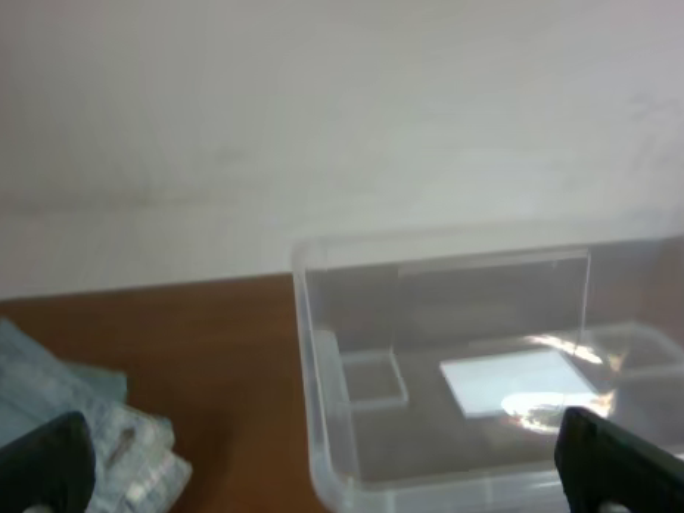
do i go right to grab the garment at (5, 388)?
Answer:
No.
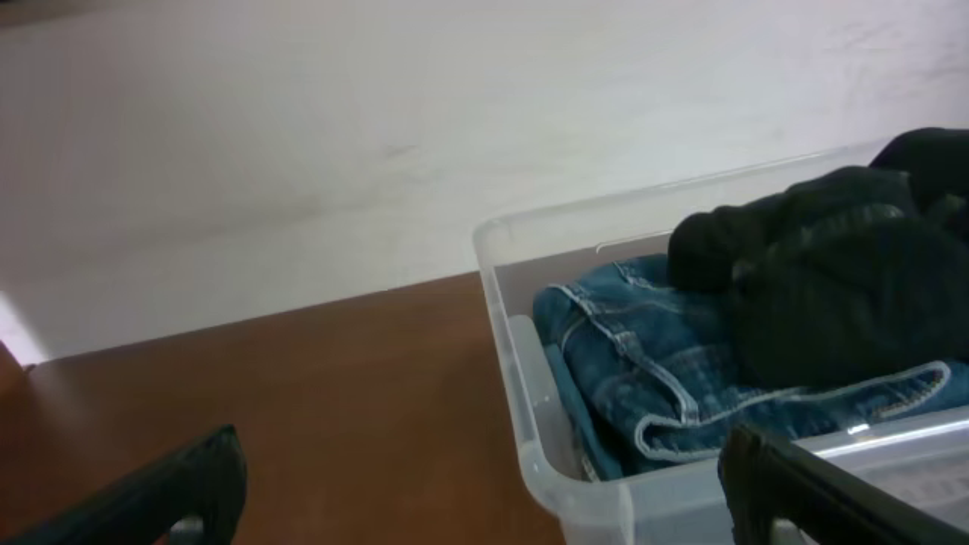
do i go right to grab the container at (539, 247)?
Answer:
Yes.
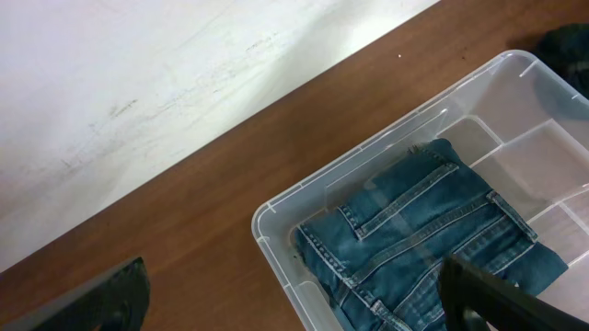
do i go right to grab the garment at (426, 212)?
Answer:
Yes.
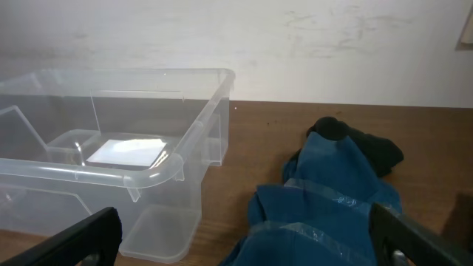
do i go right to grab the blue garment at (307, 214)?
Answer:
Yes.
